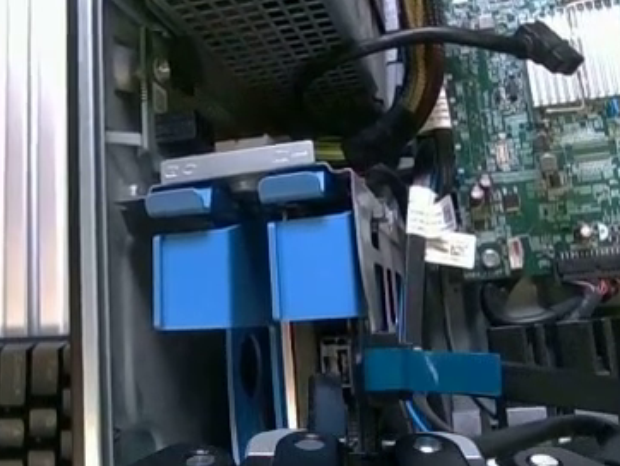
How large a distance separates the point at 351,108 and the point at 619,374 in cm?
15.9

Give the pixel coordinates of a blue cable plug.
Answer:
(432,372)

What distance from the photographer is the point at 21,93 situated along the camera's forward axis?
39.1 cm

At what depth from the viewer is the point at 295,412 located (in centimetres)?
17.5

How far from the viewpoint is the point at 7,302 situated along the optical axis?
1.226 feet

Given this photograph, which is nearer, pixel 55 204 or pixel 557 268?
pixel 557 268

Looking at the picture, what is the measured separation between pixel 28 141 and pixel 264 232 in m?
0.24

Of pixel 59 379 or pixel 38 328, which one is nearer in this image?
pixel 59 379

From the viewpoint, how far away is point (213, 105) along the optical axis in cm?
23.6

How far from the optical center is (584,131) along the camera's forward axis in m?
0.29

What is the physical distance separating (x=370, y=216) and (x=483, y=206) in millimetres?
118

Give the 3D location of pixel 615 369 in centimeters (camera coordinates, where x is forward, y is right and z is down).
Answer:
(21.0, 9.4, 4.2)

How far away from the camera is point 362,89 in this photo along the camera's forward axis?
28.5cm

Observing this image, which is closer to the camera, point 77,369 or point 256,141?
point 77,369

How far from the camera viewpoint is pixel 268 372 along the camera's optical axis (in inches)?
8.28

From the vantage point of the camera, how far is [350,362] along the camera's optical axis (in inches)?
6.70

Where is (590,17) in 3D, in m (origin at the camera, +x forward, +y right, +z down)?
(0.290, 0.122, -0.094)

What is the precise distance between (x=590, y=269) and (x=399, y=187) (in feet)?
0.29
